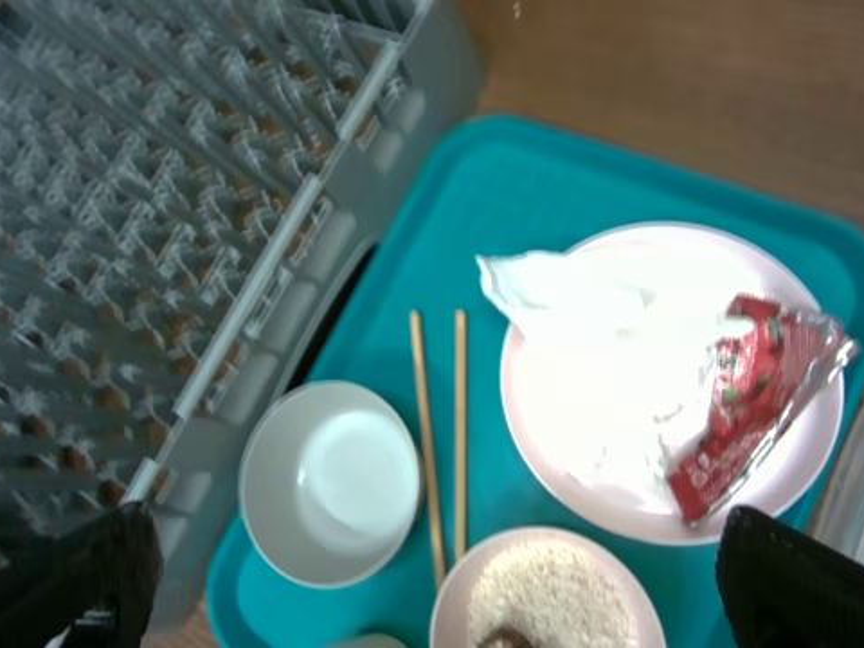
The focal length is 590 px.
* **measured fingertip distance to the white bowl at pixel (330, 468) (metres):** 0.321
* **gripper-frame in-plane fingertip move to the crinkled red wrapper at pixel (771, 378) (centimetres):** 17.7 to the right / 8.5 down
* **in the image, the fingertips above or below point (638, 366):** below
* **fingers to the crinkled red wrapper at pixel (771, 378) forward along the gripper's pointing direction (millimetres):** 199
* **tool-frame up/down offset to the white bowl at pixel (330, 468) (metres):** 0.187 down
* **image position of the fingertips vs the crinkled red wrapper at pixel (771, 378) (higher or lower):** lower
